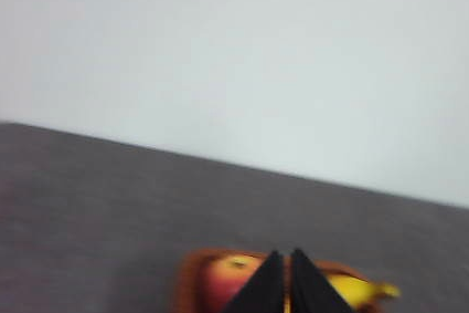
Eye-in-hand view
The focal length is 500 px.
[request] If the camera image is displayed rotated a half-turn, which side, left or right, would the red apple at [226, 273] be on relative to the banana at [359, 292]?
[reply] right
[request] If your gaze crosses the photo side to side and lands on the banana at [359, 292] later than the red apple at [226, 273], which edge is it heading toward, right or left?
[reply] right
